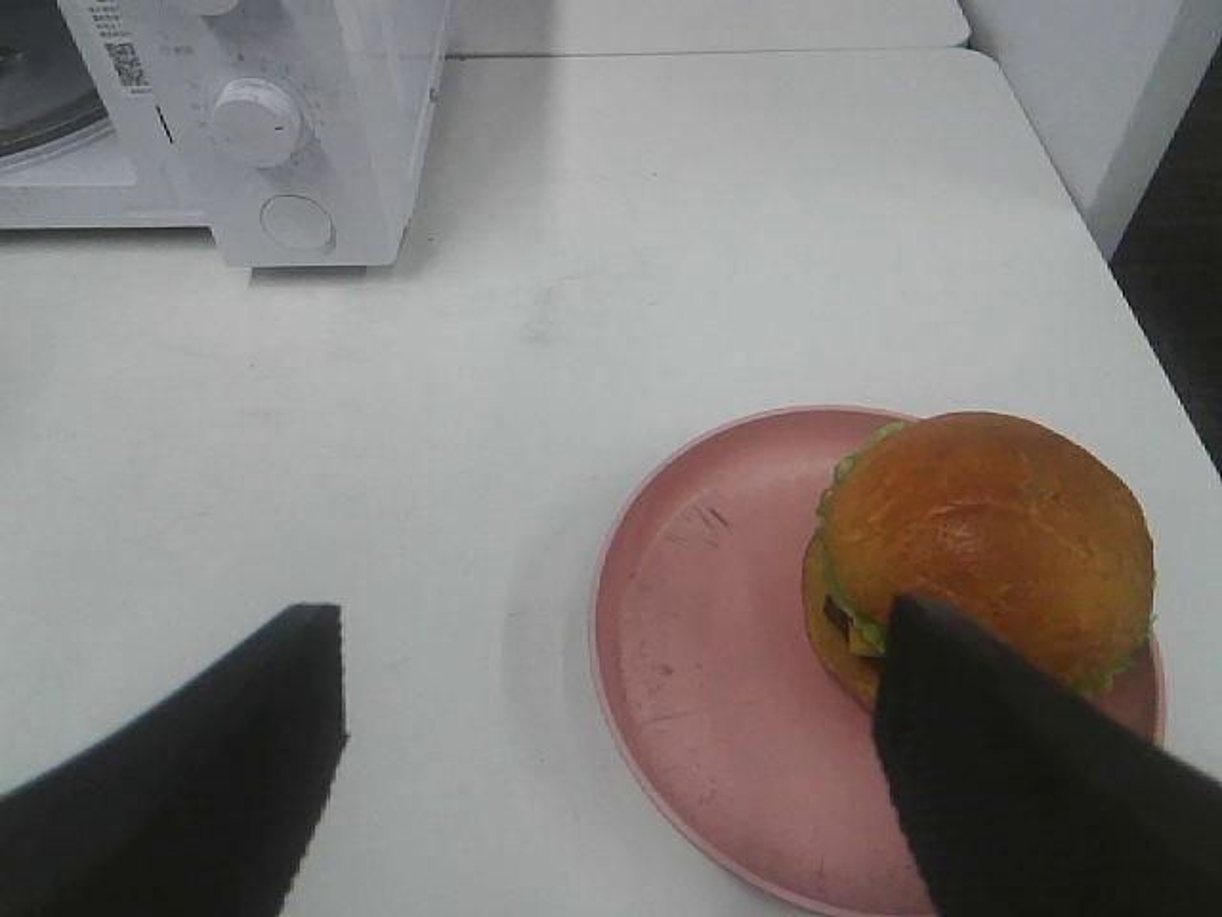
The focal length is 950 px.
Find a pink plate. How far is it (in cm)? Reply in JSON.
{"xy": [707, 650], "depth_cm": 37.8}
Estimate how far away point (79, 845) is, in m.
0.068
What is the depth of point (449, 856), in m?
0.335
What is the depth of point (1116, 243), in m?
0.579
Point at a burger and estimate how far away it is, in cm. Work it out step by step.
Location: (984, 545)
Endpoints: (807, 563), (1154, 548)
Size in pixels = √((1154 - 807)² + (563 - 548)²) = 347 px
True size ≈ 11.7 cm
Depth = focal length · true size / size in pixels = 950 · 11.7 / 347 = 32.0 cm
